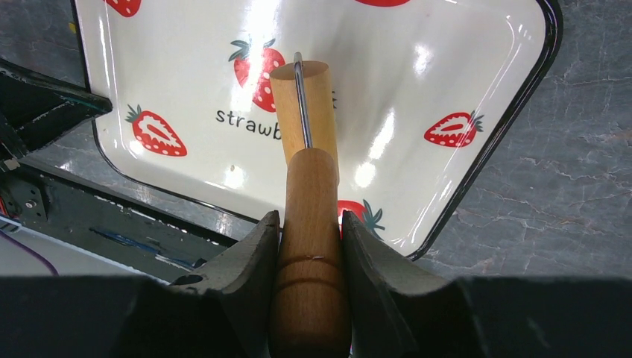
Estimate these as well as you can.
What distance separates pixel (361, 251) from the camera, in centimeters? 9.6 centimeters
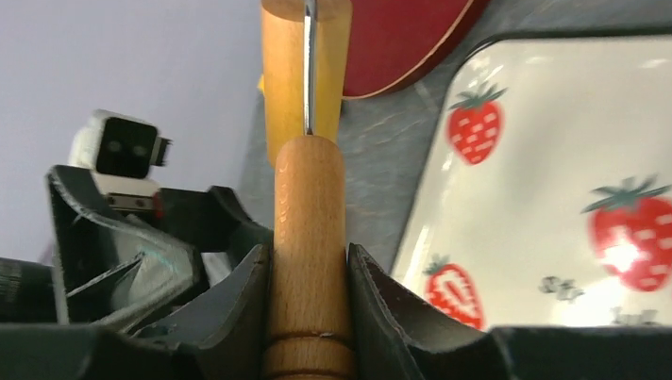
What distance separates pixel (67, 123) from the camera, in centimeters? 59.7 centimeters
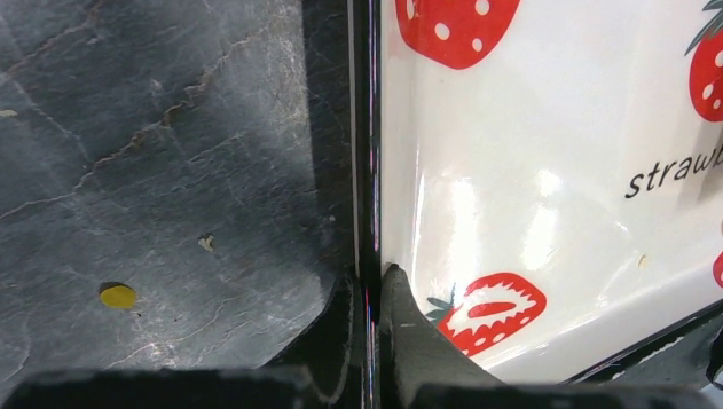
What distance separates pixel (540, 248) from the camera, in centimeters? 18.9 centimeters
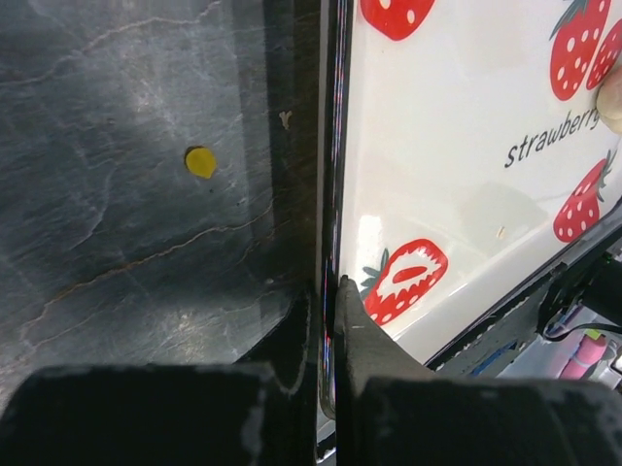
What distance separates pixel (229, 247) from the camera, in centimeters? 12.0 centimeters
